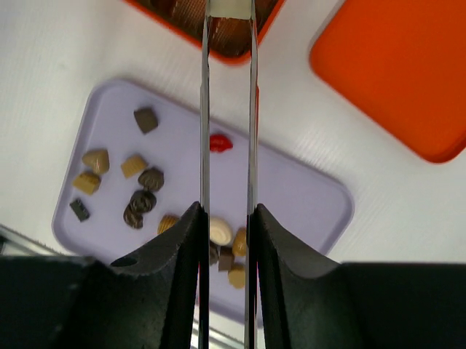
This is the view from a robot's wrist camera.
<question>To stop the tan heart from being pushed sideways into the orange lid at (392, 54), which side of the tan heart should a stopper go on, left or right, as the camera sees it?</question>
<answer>right</answer>
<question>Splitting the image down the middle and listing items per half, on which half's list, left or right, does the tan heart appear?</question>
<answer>left</answer>
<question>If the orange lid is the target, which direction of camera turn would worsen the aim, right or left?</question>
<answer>left</answer>
